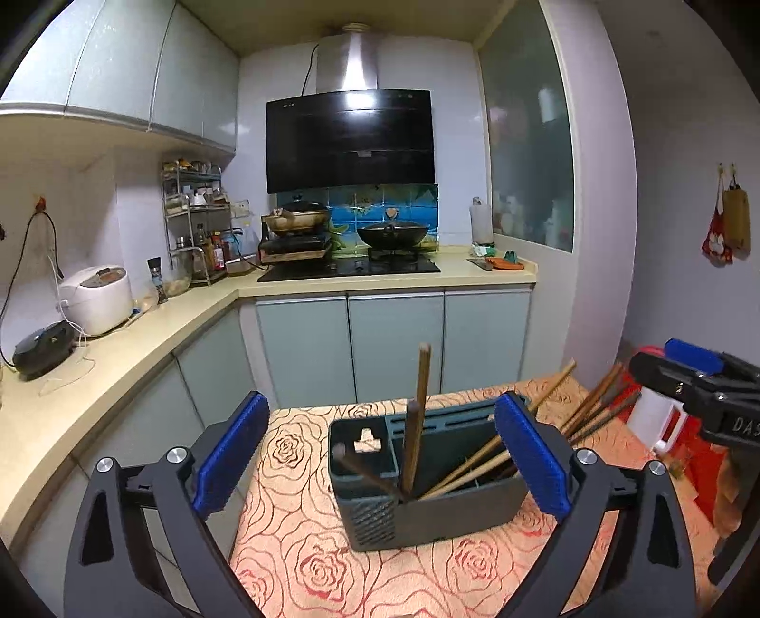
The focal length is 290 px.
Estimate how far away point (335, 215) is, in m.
1.49
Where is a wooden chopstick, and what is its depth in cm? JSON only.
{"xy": [539, 400], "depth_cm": 22.2}
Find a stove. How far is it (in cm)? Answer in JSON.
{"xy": [389, 262], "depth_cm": 128.4}
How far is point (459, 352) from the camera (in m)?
1.17
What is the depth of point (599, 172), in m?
0.66
